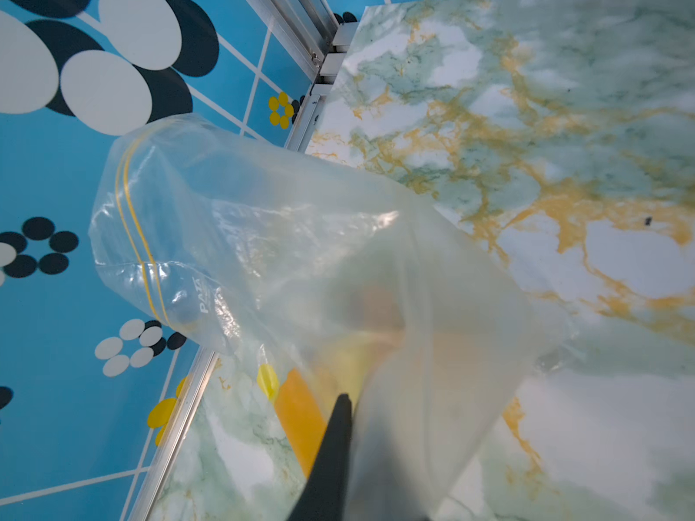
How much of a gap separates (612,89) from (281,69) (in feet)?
0.819

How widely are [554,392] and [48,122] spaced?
30.6 centimetres

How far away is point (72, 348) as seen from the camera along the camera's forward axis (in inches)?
8.51

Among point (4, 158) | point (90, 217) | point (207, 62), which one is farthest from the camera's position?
point (207, 62)

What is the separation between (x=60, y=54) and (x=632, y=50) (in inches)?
12.44

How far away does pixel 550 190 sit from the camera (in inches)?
5.85

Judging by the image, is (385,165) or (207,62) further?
(207,62)

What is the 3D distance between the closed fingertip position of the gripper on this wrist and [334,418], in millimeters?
16

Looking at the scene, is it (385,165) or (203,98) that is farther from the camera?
(203,98)

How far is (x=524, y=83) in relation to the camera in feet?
0.539

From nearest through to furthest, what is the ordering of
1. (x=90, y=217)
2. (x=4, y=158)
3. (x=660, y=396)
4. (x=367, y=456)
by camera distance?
1. (x=367, y=456)
2. (x=660, y=396)
3. (x=4, y=158)
4. (x=90, y=217)

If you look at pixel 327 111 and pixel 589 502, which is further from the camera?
pixel 327 111

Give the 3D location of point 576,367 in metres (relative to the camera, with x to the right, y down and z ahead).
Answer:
(0.102, 0.044, 0.131)

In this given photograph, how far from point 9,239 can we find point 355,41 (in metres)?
0.279

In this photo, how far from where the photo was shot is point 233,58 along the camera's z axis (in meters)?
0.239

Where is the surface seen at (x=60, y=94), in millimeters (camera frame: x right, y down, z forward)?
(-174, -94, 173)

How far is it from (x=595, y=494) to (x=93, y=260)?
30.8cm

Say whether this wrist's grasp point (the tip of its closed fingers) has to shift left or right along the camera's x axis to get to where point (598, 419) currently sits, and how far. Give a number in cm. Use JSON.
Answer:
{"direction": "right", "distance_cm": 10.4}

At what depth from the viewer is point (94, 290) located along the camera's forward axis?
0.216 m

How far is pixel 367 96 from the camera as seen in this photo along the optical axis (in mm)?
223

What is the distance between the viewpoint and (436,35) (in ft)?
0.660

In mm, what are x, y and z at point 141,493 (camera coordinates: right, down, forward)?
(-180, 190, 266)

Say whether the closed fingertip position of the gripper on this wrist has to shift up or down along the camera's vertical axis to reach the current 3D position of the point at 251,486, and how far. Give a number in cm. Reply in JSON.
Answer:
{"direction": "down", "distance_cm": 9.8}

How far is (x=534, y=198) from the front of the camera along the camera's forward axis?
0.497ft

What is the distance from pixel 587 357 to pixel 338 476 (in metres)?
0.127

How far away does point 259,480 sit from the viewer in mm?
205

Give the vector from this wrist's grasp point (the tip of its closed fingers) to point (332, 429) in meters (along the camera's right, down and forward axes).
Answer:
(-0.005, -0.004, -0.019)
